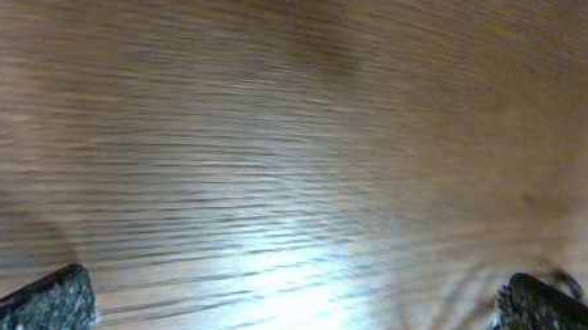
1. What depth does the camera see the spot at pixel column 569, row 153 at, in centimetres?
17.1 cm
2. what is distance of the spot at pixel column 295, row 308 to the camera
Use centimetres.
13.8 cm
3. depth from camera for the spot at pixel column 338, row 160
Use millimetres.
121 mm
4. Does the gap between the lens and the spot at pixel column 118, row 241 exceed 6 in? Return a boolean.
false
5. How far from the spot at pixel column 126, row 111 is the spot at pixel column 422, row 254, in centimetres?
11.3 cm
